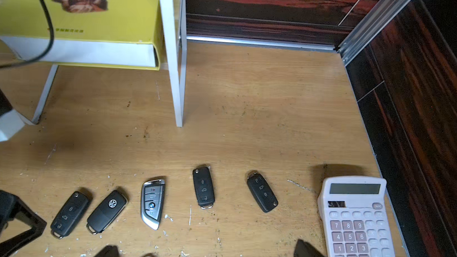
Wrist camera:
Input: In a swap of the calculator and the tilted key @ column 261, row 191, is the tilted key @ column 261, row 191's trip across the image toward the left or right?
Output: right
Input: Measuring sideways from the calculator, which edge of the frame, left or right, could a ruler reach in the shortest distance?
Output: right
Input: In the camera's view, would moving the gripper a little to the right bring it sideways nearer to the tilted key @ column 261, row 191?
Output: yes
